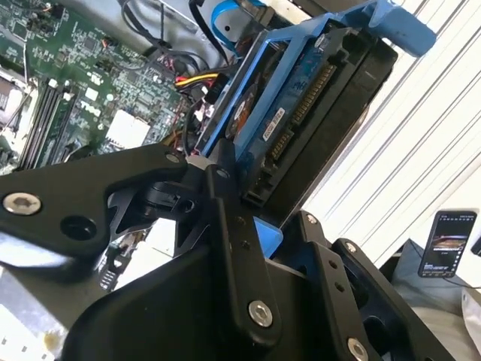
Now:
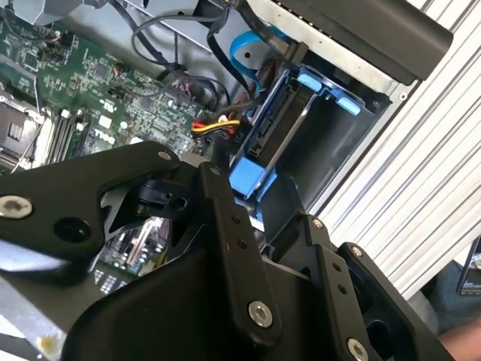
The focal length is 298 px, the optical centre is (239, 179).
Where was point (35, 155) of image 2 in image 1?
[20, 125]
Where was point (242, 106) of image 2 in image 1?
[221, 70]
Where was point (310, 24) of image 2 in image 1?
out of view
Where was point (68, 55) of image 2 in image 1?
[58, 27]
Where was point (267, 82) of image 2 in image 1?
[245, 52]
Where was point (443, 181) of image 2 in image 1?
[402, 161]
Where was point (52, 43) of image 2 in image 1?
[43, 13]
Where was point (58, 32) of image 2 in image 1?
[48, 4]
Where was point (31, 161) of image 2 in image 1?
[15, 131]
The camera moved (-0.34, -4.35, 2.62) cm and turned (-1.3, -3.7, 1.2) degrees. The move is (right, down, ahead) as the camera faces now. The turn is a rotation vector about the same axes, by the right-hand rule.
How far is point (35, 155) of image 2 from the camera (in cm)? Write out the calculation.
Same point in image 1: (20, 125)
Lens distortion: small
Without the rotation = (20, 125) rotated by (1.3, 3.7, -1.2) degrees = (46, 125)
Shift in y = 125 - 155 = -30 px
Pixels from centre = 125 - 179 = -54 px
Depth = (focal length * move down - pixels from centre * move ahead) / shift = (298 * (-4.35) - (-54) * 2.62) / (-30) = (-1296.3 - (-141.48)) / (-30) = -1154.82 / (-30) = 38.5 cm
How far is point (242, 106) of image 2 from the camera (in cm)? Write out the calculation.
Same point in image 1: (221, 70)
Lens distortion: small
Without the rotation = (221, 70) rotated by (1.3, 3.7, -1.2) degrees = (238, 63)
Shift in y = 63 - 106 = -43 px
Pixels from centre = 63 - 179 = -116 px
Depth = (focal length * move down - pixels from centre * move ahead) / shift = (298 * (-4.35) - (-116) * 2.62) / (-43) = (-1296.3 - (-303.92)) / (-43) = -992.38 / (-43) = 23.1 cm
